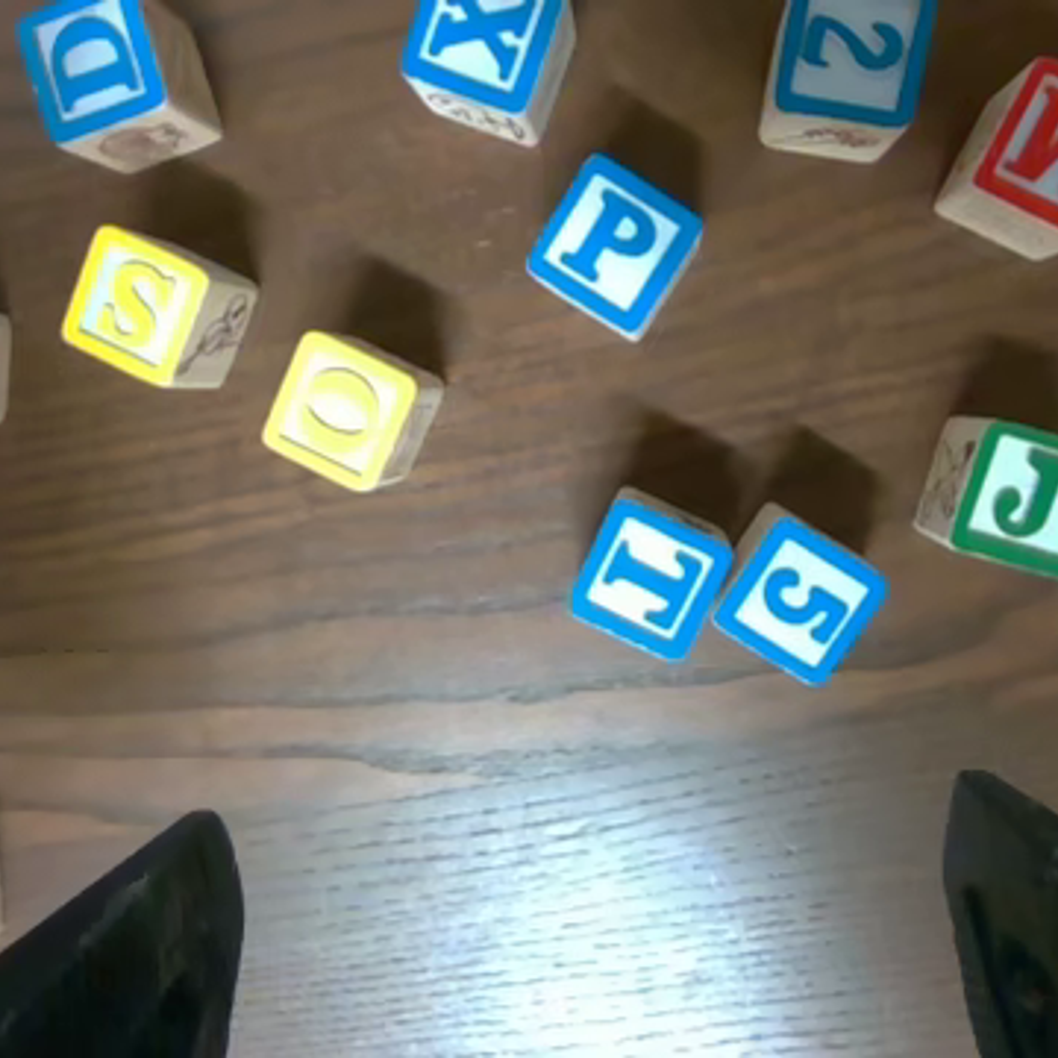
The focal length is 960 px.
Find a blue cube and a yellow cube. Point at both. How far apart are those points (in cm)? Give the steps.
Blue cube: pixel (621, 236), depth ~ 21.0 cm
Yellow cube: pixel (360, 401), depth ~ 22.2 cm
Difference in the image plane ~ 6.9 cm
Depth difference = 22.2 - 21.0 = 1.2 cm
Distance = sqrt(difference in the image plane**2 + depth difference**2) = sqrt(6.9**2 + 1.2**2) = 7.0 cm
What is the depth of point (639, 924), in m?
0.264
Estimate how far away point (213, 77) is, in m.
0.245
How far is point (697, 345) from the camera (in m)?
0.241
